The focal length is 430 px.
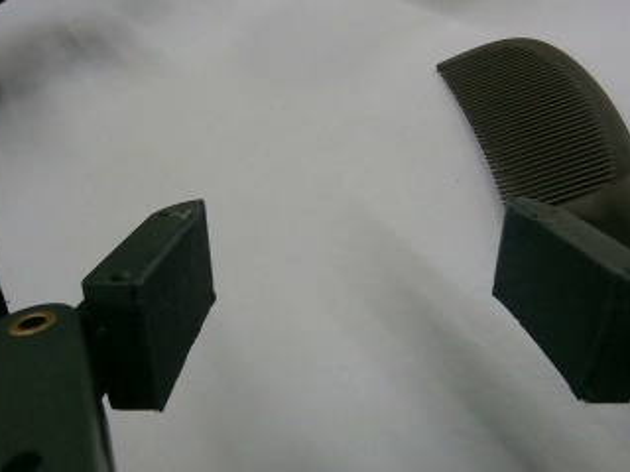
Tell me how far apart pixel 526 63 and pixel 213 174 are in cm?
15.7

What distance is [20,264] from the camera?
0.232m

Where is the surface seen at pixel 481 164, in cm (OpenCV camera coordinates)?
(6.8, -2.9, 17.3)

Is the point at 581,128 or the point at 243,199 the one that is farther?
the point at 243,199

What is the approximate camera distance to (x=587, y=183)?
0.145m

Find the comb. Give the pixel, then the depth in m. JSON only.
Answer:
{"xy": [552, 134], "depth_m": 0.162}

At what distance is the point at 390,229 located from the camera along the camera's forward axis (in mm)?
170

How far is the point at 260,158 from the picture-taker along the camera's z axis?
0.711ft

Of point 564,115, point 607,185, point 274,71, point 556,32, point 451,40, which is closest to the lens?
point 607,185

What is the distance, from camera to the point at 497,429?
0.400 ft

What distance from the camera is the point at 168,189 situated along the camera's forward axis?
0.743 ft

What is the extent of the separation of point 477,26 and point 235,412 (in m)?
0.216

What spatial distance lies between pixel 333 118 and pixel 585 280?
0.160 meters

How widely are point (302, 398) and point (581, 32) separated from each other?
0.667ft

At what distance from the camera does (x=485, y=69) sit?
197mm

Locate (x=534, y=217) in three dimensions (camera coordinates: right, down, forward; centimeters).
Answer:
(4.7, -0.4, 9.0)

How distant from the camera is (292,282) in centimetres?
17.2

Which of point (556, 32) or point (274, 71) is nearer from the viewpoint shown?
point (556, 32)
